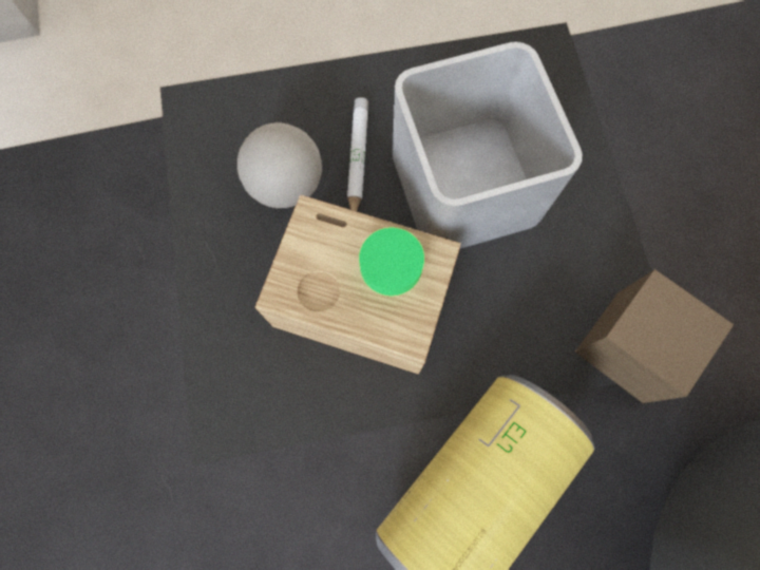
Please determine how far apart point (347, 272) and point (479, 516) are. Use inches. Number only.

6

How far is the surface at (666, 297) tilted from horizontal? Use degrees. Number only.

0

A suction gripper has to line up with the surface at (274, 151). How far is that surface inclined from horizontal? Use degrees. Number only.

10

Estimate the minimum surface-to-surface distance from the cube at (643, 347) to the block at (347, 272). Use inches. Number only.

4

